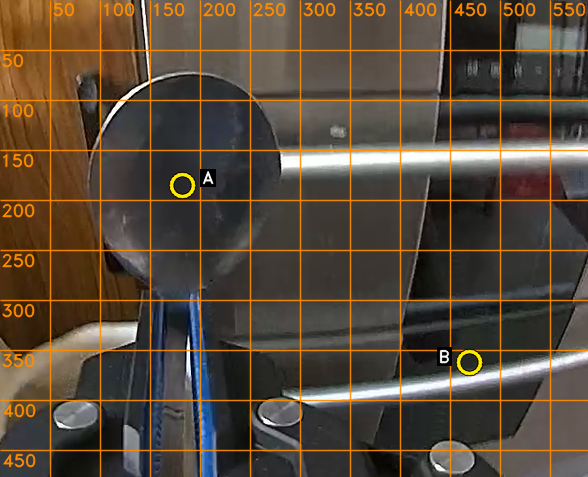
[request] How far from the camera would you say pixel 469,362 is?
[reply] around 51.7 cm
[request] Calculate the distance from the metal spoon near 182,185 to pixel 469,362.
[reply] around 46.5 cm
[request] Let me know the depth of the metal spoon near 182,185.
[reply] around 12.2 cm
